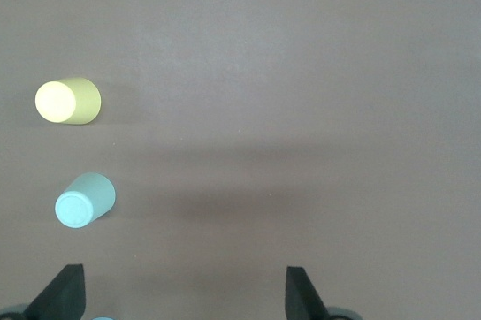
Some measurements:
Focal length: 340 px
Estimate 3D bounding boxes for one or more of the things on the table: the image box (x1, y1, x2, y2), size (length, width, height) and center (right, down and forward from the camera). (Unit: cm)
yellow cup: [35, 77, 101, 125]; [6.7, 6.4, 8.4]; [-24.9, -9.0, 48.7] cm
light blue cup: [55, 172, 116, 228]; [6.9, 6.6, 8.1]; [-23.7, 5.8, 51.6] cm

